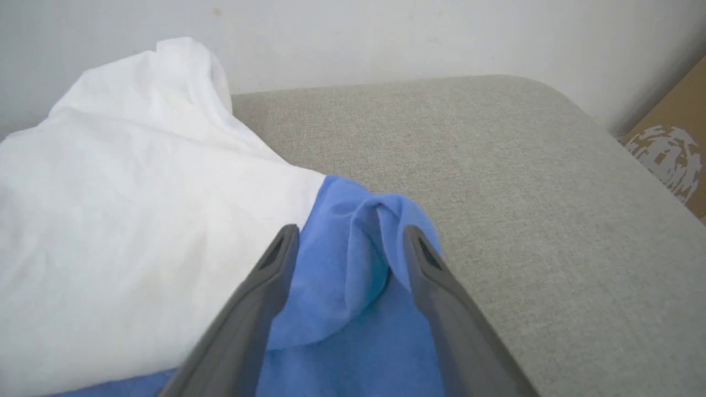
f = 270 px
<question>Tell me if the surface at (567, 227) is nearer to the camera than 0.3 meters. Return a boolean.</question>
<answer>True</answer>
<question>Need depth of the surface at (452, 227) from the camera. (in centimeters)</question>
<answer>21.4</answer>
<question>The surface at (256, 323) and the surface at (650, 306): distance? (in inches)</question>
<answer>10.1</answer>
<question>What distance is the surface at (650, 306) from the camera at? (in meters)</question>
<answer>0.176</answer>
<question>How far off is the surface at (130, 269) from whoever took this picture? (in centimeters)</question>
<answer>16.6</answer>
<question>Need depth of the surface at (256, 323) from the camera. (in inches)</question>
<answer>2.7</answer>
